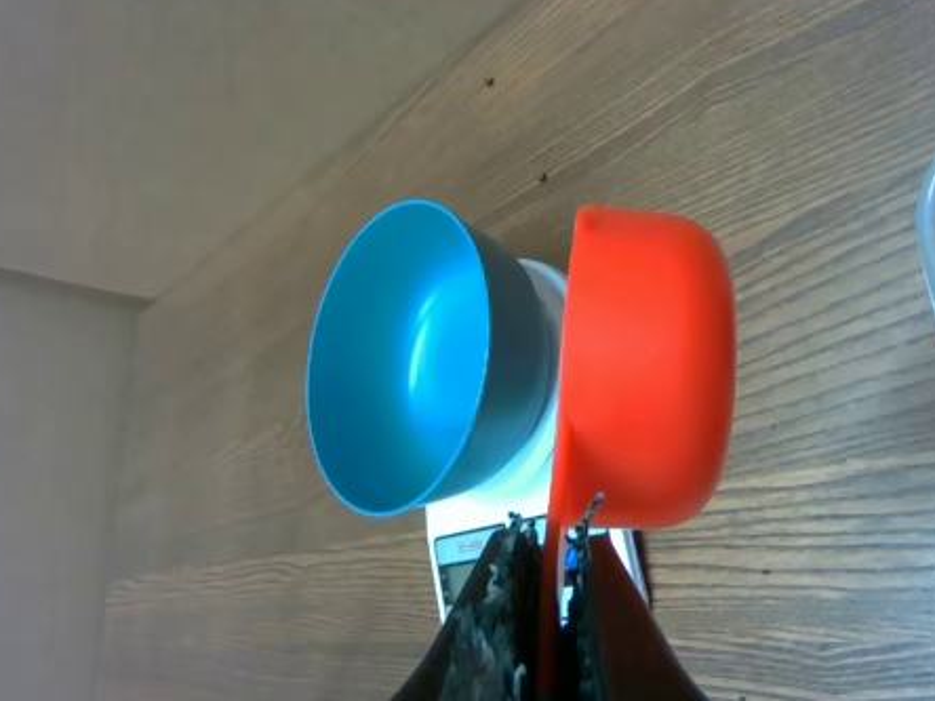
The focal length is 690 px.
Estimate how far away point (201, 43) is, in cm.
51.5
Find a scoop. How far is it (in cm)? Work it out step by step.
Location: (645, 365)
Endpoints: (557, 449), (723, 462)
Span in the image = sqrt((723 - 557)^2 + (462 - 449)^2) = 167 px
Real span: about 2.7 cm
Depth = focal length * real span / span in the image = 690 * 2.7 / 167 = 11.2 cm
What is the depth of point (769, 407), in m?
0.323
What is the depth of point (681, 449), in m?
0.105
